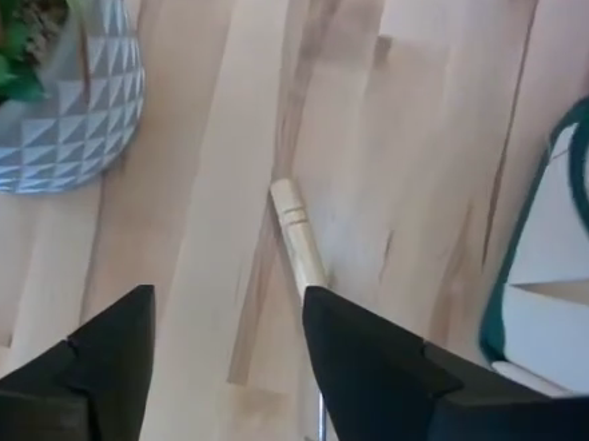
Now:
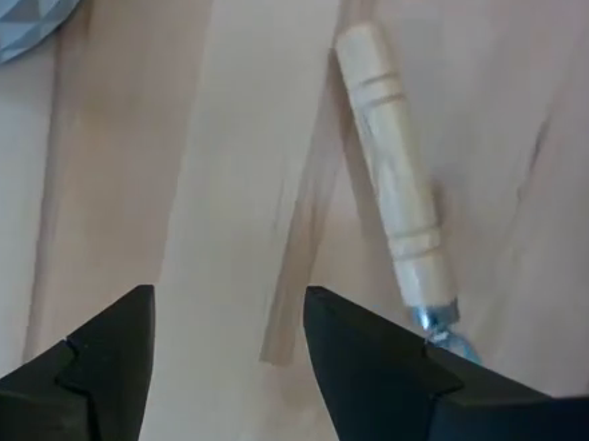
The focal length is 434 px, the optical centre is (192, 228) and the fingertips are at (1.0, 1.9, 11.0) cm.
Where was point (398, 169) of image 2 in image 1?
[305, 261]
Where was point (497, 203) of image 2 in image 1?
[367, 283]
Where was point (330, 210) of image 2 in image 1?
[269, 286]
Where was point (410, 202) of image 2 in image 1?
[312, 280]
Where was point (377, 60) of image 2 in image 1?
[292, 199]
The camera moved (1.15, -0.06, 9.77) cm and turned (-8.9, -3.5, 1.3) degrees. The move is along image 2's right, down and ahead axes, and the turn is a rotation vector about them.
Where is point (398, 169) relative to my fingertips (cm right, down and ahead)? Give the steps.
Match in image 1: (305, 261)
Lens distortion: small
With the camera's turn undone = (305, 261) rotated by (8.9, 3.5, -1.3) degrees = (334, 190)
Parallax in x = 334 - 398 = -64 px
Pixels from centre = 334 - 192 = 142 px
Depth = (focal length * move right - pixels from centre * move ahead) / parallax = (434 * 1.15 - 142 * 9.77) / (-64) = (499.1 - 1387.34) / (-64) = -888.24 / (-64) = 13.9 cm
Right of the camera = (x - centre x) * depth / focal length = (398 - 192) * 13.9 / 434 = 6.6 cm
Down from the camera = (y - centre y) * depth / focal length = (169 - 228) * 13.9 / 434 = -1.9 cm
Offset = (right, down, depth) - fingertips = (6.6, -1.9, 13.9) - (1.0, 1.9, 11.0) = (5.6, -3.8, 2.9) cm
Between the fingers? no
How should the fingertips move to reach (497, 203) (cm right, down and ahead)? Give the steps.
Match in image 1: (367, 283)
Lens distortion: small
With the camera's turn undone = (367, 283) rotated by (8.9, 3.5, -1.3) degrees = (398, 211)
Parallax in x = 398 - 497 = -99 px
Pixels from centre = 398 - 192 = 206 px
Depth = (focal length * move right - pixels from centre * move ahead) / parallax = (434 * 1.15 - 206 * 9.77) / (-99) = (499.1 - 2012.62) / (-99) = -1513.52 / (-99) = 15.3 cm
Right of the camera = (x - centre x) * depth / focal length = (497 - 192) * 15.3 / 434 = 10.8 cm
Down from the camera = (y - centre y) * depth / focal length = (203 - 228) * 15.3 / 434 = -0.9 cm
Offset = (right, down, depth) - fingertips = (10.8, -0.9, 15.3) - (1.0, 1.9, 11.0) = (9.8, -2.8, 4.3) cm
Between the fingers? no
